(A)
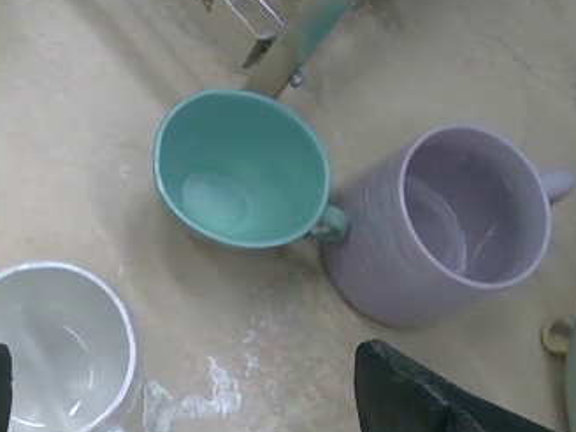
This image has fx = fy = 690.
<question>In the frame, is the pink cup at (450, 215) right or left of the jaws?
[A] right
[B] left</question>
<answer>A</answer>
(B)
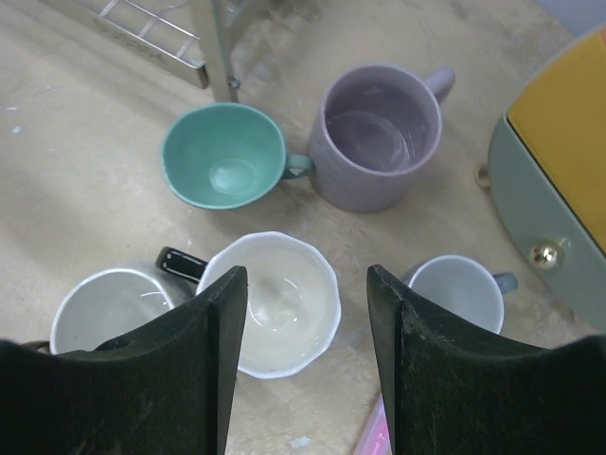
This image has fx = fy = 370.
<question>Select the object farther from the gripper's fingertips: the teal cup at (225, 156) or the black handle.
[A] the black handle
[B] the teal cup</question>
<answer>B</answer>
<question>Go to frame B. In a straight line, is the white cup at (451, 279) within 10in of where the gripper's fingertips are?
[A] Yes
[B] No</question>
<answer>A</answer>
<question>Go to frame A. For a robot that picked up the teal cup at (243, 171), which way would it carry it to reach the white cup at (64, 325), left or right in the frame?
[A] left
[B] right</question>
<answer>A</answer>
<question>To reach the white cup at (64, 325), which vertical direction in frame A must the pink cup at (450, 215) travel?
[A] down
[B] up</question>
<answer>A</answer>
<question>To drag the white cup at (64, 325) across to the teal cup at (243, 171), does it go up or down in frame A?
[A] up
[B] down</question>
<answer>A</answer>
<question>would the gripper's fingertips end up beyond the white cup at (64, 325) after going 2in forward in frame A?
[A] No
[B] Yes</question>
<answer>A</answer>
